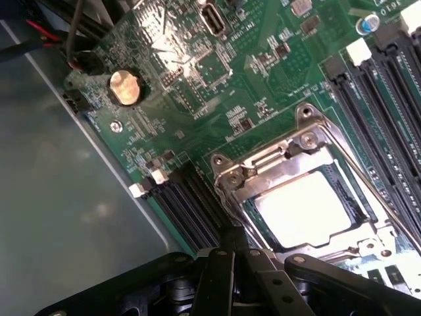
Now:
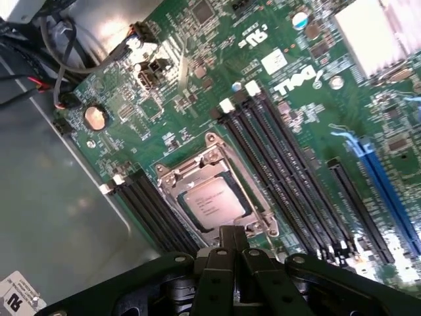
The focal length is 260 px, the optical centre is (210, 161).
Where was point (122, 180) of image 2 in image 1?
[165, 178]
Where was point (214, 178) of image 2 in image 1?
[307, 173]
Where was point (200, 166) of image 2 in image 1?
[286, 156]
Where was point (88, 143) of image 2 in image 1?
[112, 125]
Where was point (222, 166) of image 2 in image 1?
[322, 155]
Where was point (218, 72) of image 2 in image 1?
[331, 3]
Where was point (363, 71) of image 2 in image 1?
out of view
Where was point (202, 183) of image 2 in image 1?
[287, 181]
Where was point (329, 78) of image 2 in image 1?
out of view
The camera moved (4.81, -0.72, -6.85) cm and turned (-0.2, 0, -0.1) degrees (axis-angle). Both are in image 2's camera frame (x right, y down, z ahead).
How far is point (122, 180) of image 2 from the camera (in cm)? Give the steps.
Match in image 1: (165, 178)
Lens distortion: small
Without the rotation = (165, 178) rotated by (0.2, 0, 0.1) degrees = (165, 177)
Disparity in x = 165 - 122 = 43 px
Pixels from centre = 165 - 210 = -45 px
Depth = (focal length * move right - pixels from centre * move ahead) / disparity = (260 * 4.81 - (-45) * (-6.85)) / 43 = (1250.6 - 308.25) / 43 = 942.35 / 43 = 21.9 cm
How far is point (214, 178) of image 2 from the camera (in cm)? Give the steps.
Match in image 1: (307, 173)
Lens distortion: small
Without the rotation = (307, 173) rotated by (0.2, 0, 0.1) degrees = (307, 172)
Disparity in x = 307 - 214 = 93 px
Pixels from centre = 307 - 210 = 97 px
Depth = (focal length * move right - pixels from centre * move ahead) / disparity = (260 * 4.81 - 97 * (-6.85)) / 93 = (1250.6 - (-664.45)) / 93 = 1915.05 / 93 = 20.6 cm
